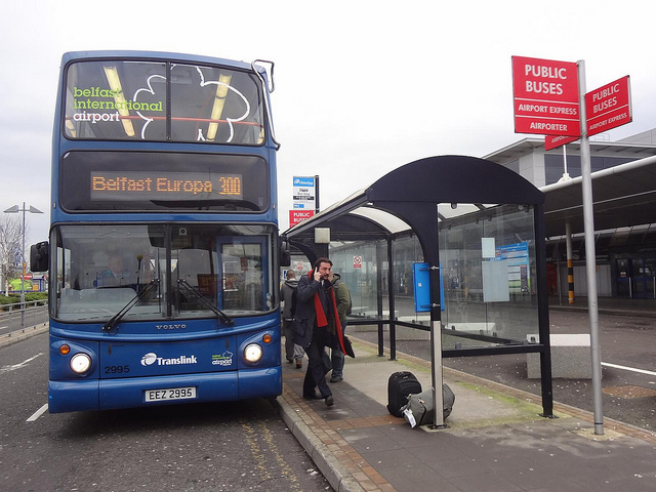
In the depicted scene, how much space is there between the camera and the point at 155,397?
6.22 m

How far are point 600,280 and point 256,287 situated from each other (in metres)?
34.5

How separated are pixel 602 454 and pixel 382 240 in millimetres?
6739

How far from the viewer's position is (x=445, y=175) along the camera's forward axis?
6129mm

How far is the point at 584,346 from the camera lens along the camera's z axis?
886 centimetres

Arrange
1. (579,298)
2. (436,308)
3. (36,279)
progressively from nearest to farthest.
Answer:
(436,308)
(579,298)
(36,279)

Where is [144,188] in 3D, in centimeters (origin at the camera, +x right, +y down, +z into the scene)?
(-210, -66, 642)

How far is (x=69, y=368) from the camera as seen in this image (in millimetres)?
6043

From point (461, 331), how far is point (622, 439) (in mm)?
2498

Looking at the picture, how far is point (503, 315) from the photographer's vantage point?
6848 mm

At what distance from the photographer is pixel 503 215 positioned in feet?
22.2

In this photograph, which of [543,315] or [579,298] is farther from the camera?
[579,298]

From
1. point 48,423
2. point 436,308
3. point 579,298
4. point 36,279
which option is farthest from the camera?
point 36,279

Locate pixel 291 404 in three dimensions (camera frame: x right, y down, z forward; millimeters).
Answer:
(-472, 2053, 7277)

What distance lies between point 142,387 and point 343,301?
3.69 m

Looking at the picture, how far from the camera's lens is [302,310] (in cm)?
699

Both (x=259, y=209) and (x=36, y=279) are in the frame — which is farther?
(x=36, y=279)

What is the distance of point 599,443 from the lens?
5.12 meters

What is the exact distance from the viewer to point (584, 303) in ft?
103

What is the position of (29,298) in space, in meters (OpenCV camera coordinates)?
(-17.72, 3.13, 33.28)

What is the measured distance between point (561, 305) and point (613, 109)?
2664 centimetres

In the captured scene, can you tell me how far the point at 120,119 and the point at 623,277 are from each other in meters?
33.5
